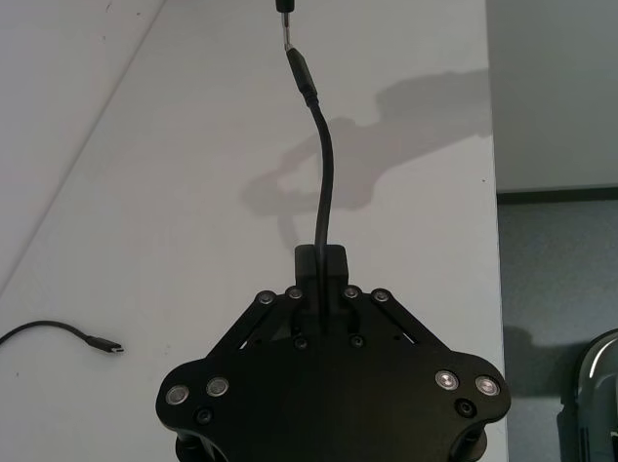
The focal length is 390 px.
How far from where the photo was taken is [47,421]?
1.022 feet

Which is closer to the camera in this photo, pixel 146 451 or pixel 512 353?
pixel 146 451

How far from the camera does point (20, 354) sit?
1.158ft

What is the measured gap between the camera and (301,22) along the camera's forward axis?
0.46 m

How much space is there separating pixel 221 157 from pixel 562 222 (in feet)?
3.48

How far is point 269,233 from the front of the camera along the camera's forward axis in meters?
0.33

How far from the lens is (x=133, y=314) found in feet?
1.11

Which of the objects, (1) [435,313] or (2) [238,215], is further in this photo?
(2) [238,215]

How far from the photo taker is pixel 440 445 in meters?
0.09

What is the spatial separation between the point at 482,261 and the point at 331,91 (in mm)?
223

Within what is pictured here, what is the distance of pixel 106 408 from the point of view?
30.3 cm

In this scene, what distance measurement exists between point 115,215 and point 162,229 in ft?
0.24

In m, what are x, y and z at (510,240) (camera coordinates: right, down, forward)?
(0.584, 0.027, 1.110)

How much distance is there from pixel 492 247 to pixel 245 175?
230 millimetres

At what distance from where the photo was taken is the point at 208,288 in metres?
0.33

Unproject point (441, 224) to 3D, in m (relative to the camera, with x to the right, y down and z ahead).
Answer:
(0.094, -0.004, 0.272)

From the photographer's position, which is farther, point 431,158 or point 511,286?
point 511,286

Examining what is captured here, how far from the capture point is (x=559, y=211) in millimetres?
1103

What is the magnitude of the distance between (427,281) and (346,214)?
81 millimetres

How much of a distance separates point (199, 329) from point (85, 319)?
12.7cm

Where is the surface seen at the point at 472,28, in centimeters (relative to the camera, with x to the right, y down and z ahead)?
(15.5, -19.3, 36.3)

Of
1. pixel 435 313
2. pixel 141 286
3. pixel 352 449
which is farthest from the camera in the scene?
pixel 141 286

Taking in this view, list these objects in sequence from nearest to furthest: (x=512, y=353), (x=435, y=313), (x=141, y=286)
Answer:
1. (x=435, y=313)
2. (x=141, y=286)
3. (x=512, y=353)
